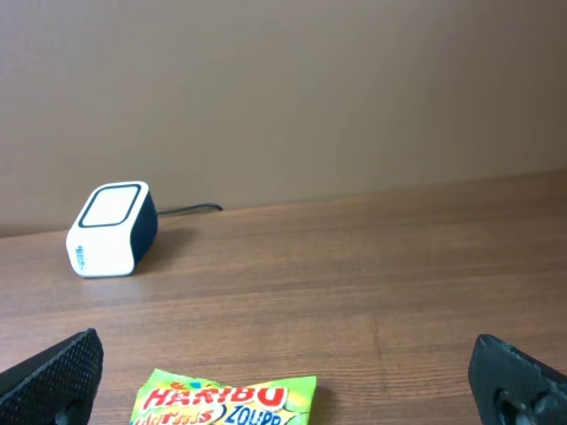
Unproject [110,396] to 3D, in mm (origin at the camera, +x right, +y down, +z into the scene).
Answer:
(-145, 154, 321)

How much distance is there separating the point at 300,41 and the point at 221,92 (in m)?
0.135

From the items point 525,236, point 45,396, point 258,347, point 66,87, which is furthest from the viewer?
point 66,87

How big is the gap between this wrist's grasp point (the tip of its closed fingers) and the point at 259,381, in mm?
244

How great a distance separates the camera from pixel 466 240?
0.466 m

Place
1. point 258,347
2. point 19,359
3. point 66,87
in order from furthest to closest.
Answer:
point 66,87 → point 19,359 → point 258,347

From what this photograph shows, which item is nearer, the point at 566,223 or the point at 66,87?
the point at 566,223

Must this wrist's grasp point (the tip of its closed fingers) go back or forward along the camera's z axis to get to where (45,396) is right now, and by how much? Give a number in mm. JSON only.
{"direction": "back", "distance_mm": 21}

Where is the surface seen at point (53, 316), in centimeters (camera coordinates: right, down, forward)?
(-26.1, 11.9, 43.4)

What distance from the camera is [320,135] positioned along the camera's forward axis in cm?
59.3

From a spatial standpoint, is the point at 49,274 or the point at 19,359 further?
the point at 49,274

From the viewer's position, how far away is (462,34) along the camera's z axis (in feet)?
1.727

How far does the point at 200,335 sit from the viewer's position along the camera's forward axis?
1.227 ft

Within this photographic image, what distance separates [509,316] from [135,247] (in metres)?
0.426

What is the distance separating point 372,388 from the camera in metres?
0.294

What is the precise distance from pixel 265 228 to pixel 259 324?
0.207 meters

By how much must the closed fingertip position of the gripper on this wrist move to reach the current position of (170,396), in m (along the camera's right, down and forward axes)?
(-0.082, 0.099, 0.183)

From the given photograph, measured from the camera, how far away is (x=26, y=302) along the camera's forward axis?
0.470 m

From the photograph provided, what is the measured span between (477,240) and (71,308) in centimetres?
49.0

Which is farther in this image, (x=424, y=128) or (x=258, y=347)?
(x=424, y=128)

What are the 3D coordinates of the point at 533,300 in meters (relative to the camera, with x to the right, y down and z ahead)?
(0.237, 0.083, 0.359)

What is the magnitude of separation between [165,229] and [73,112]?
22.6 centimetres

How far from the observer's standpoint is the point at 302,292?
1.362 ft

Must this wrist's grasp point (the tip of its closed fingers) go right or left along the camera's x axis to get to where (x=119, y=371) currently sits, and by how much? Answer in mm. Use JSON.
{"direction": "left", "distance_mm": 148}

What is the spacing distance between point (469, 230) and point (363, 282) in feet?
0.569

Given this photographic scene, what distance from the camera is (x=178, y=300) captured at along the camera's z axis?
1.417ft

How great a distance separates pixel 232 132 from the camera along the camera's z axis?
59.4cm
